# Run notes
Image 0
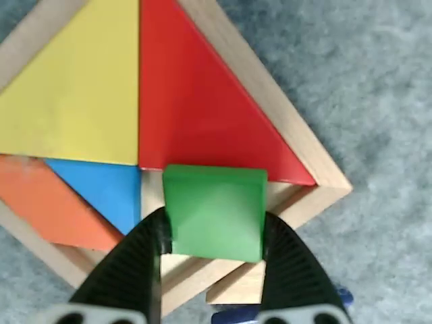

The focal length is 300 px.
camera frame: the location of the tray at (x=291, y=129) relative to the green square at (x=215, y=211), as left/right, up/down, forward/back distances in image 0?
Right by 1.1 inches, up by 1.2 inches, forward by 0.2 inches
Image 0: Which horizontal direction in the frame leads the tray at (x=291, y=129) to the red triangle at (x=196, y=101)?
Left
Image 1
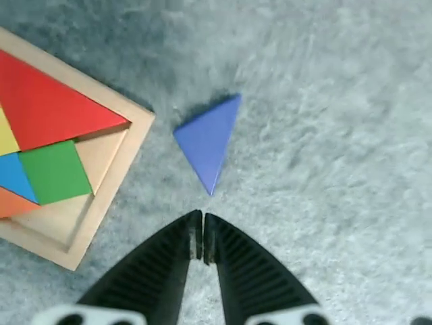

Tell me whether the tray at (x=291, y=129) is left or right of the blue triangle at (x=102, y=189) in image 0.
Right
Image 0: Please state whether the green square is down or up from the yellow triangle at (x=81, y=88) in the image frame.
Down
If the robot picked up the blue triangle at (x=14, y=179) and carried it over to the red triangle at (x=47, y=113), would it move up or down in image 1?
Up
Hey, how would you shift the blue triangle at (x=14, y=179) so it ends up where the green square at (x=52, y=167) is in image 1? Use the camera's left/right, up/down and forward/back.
Right by 1.0 inches, up by 0.3 inches, back by 0.1 inches
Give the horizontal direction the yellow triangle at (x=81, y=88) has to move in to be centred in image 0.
Right
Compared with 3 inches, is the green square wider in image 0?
No
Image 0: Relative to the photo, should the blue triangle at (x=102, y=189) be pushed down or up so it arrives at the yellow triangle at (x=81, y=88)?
Up
